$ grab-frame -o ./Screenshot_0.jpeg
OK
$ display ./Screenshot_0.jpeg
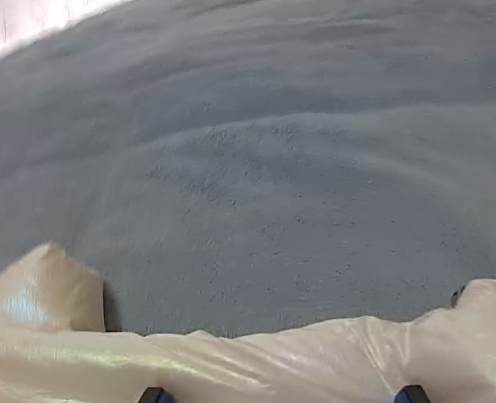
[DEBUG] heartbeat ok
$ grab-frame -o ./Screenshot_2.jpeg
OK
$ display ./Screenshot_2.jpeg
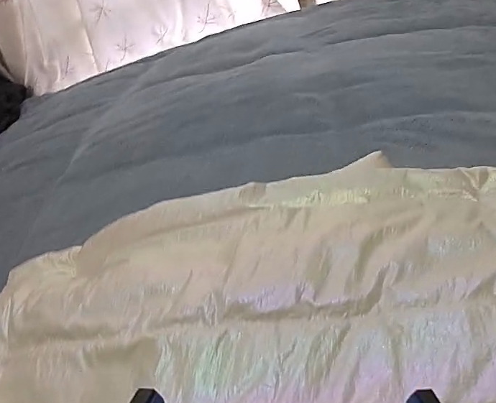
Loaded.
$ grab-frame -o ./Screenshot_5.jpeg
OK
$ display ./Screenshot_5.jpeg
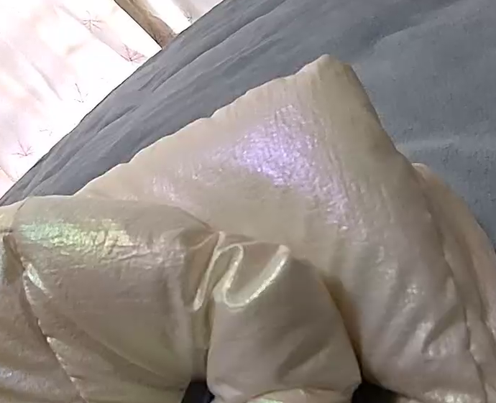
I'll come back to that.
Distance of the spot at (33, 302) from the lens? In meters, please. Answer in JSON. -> {"answer_m": 0.106}
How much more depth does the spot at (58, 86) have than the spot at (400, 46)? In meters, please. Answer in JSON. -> {"answer_m": 0.877}
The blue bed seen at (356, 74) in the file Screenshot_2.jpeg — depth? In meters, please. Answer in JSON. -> {"answer_m": 0.625}
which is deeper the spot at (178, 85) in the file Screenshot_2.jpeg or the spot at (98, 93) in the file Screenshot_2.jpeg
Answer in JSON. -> {"answer": "spot at (98, 93) in the file Screenshot_2.jpeg"}
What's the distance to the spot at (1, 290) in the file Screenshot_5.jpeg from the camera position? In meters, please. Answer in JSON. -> {"answer_m": 0.108}
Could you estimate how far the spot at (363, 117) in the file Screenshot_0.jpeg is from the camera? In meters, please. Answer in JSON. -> {"answer_m": 0.270}
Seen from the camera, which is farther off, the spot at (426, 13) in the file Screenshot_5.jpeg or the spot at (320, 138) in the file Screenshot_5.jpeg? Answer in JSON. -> {"answer": "spot at (426, 13) in the file Screenshot_5.jpeg"}
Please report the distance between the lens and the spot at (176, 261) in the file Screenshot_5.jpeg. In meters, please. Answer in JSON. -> {"answer_m": 0.096}
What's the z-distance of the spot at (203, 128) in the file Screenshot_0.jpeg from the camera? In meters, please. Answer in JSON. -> {"answer_m": 0.307}
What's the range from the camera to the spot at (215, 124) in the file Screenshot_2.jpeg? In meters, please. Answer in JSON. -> {"answer_m": 0.619}
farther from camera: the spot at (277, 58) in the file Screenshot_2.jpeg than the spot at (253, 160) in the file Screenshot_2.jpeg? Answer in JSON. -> {"answer": true}
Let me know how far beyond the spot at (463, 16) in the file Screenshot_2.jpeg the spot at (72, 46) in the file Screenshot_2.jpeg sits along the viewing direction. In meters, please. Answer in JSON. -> {"answer_m": 0.563}
